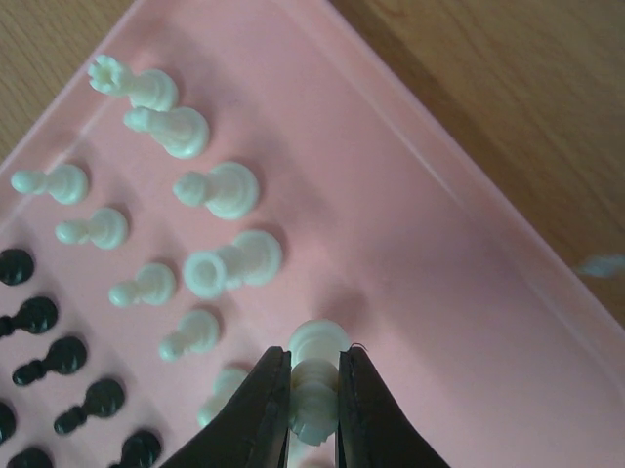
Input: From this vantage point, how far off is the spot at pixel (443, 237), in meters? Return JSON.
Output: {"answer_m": 0.119}
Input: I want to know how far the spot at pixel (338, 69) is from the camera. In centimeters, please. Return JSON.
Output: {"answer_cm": 12.3}
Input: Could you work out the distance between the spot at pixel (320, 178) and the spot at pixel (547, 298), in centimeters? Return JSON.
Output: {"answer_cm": 7.8}
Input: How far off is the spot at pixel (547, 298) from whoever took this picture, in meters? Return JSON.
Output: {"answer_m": 0.112}
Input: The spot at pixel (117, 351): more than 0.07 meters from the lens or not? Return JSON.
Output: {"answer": true}
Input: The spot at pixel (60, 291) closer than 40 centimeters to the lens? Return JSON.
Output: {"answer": true}
